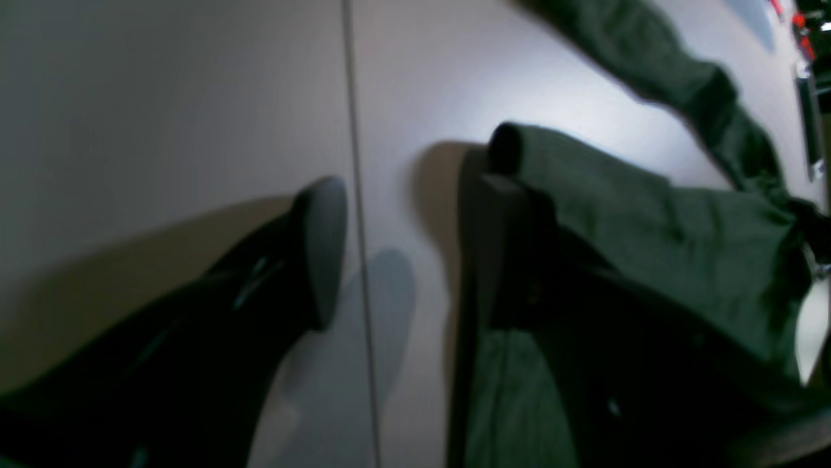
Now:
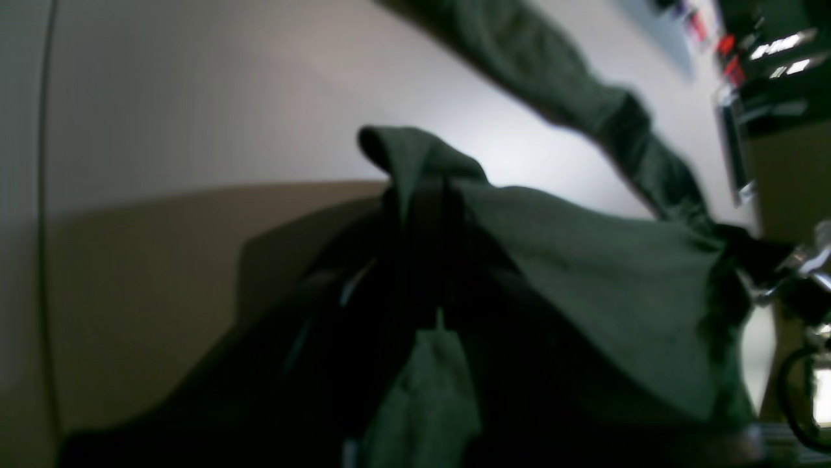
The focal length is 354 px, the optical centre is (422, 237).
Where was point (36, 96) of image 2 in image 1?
[349, 97]
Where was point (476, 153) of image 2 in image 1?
[588, 133]
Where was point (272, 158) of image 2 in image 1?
[458, 137]
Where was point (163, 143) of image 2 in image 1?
[404, 127]
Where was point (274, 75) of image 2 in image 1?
[459, 75]
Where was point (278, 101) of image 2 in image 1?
[461, 95]
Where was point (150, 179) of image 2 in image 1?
[400, 150]
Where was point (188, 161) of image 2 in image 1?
[417, 139]
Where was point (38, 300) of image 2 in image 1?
[356, 221]
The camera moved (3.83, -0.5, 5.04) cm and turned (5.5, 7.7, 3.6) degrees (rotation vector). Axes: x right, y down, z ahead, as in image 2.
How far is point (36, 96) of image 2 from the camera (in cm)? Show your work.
Same point in image 1: (349, 97)
Lens distortion: too large to triangulate
Estimated depth ≈ 7.5 cm
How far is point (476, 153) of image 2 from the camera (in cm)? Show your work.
Same point in image 1: (588, 133)
Lens distortion: small
Corrected for the turn = (588, 133) rotated by (-5.5, -7.7, -3.6) degrees = (525, 165)
Shift in x = 525 − 476 = 49 px
Pixels from centre = 525 − 422 = 103 px
Depth = (focal length × move right − pixels from centre × move ahead) ÷ shift = (354 × 3.83 − 103 × 5.04) ÷ 49 = (1355.82 − 519.12) ÷ 49 = 836.7 ÷ 49 = 17.1 cm
